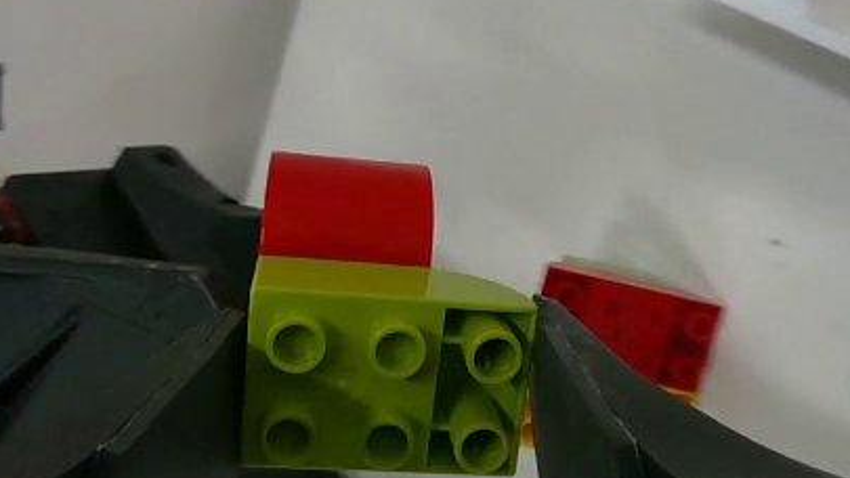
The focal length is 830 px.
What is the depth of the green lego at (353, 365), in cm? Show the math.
Actual size: about 4.5 cm
Edges: (248, 359), (526, 377)
Size in the image = sqrt((526 - 248)^2 + (377 - 359)^2) = 279 px
Depth = focal length * actual size / size in the image = 830 * 4.5 / 279 = 13.4 cm
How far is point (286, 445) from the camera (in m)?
0.135
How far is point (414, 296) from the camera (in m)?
0.134
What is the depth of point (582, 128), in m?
0.353
